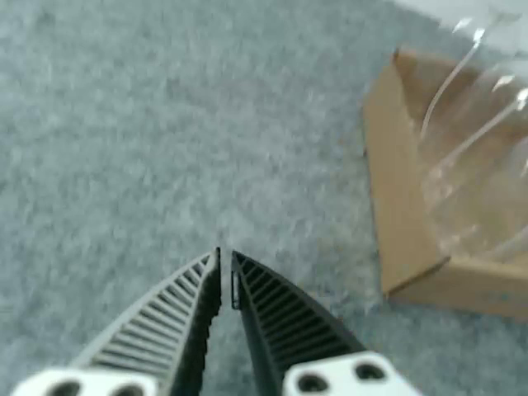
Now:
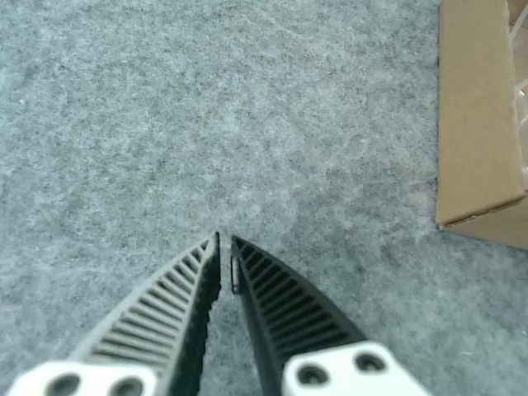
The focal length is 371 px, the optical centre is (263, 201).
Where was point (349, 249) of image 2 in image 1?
hidden
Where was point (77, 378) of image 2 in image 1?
on the gripper
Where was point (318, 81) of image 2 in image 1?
[265, 168]
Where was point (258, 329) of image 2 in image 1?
on the gripper
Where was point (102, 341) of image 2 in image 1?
on the gripper
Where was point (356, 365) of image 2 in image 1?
on the gripper
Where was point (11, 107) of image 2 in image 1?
out of view
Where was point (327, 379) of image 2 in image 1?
on the gripper
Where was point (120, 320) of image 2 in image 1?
on the gripper
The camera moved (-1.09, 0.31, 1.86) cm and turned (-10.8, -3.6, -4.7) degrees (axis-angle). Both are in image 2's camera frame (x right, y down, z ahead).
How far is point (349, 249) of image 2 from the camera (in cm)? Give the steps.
In image 1: hidden, so can't triangulate
Depth by eye ~ 17.5 cm
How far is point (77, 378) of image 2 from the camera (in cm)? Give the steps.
In image 1: it moves with the camera, so can't triangulate
Depth by eye ~ 7.3 cm
